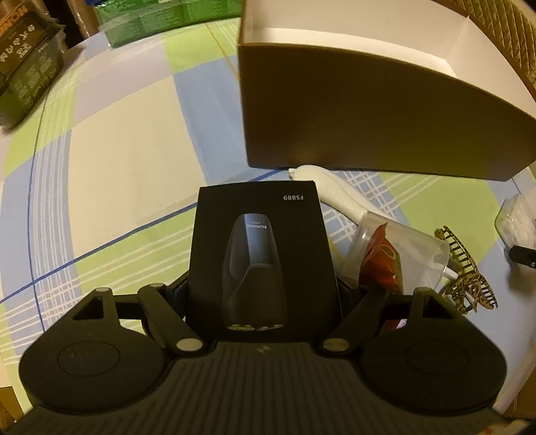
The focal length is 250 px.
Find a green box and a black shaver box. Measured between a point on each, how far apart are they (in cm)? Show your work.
Green box: pixel (161, 16), depth ~ 26.4 cm
Black shaver box: pixel (261, 247), depth ~ 10.7 cm
Difference across the image ~ 34.7 cm
Depth difference = 26.4 - 10.7 = 15.7 cm
Straight-line distance = sqrt(difference across the image**2 + depth difference**2) = sqrt(34.7**2 + 15.7**2) = 38.1 cm
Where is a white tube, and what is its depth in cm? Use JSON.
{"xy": [334, 191], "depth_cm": 19.2}
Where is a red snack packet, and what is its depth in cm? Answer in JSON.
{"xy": [382, 261], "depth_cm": 13.2}
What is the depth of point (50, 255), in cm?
18.0
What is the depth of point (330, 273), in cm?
11.2
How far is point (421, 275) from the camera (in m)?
0.151
